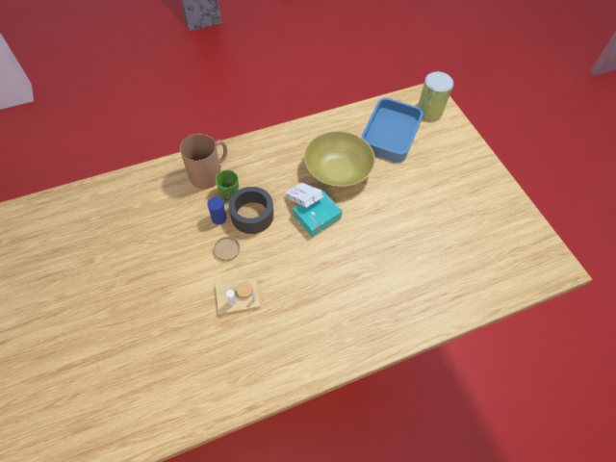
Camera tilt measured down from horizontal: 59 deg
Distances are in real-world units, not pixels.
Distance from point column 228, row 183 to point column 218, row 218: 11.8cm
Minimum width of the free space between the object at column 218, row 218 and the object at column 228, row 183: 3.2cm
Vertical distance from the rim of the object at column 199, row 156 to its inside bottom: 10.8cm
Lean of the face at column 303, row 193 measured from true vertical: 56 deg
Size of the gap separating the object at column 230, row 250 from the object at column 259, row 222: 2.7cm
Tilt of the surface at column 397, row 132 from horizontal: 0 deg
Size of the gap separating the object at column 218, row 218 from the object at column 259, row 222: 1.0cm
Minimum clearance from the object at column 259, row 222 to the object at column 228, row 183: 1.2cm
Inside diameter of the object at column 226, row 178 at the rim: 5.1cm
